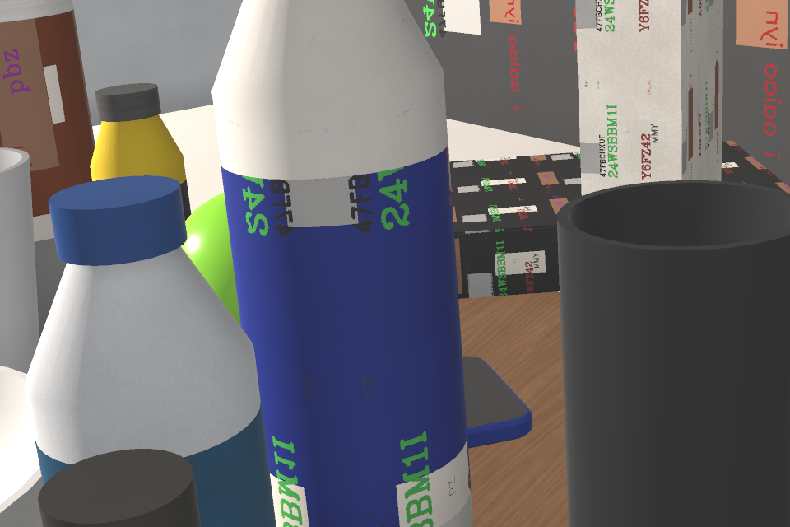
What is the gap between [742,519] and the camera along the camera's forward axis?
30.8cm

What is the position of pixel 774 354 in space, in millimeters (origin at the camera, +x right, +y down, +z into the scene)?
(94, 23, 298)

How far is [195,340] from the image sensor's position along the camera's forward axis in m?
0.274

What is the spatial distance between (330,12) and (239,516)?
5.26 inches

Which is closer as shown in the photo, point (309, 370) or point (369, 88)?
point (369, 88)

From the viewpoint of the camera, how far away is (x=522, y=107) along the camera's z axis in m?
1.011

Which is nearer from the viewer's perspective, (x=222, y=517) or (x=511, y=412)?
(x=222, y=517)

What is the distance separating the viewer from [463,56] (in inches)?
41.93

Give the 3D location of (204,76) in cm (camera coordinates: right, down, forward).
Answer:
(-19.0, -18.7, 119.8)

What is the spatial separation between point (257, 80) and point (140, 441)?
10.7 cm

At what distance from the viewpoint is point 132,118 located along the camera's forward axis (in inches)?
22.50

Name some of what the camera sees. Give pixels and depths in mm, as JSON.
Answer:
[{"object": "bottle", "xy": [146, 352], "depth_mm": 268}]

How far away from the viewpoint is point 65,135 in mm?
645

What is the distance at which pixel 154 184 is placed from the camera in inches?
11.11

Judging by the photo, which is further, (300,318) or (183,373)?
(300,318)

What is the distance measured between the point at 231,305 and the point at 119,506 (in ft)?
0.946

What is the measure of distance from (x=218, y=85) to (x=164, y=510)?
148 millimetres

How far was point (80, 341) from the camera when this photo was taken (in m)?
0.269
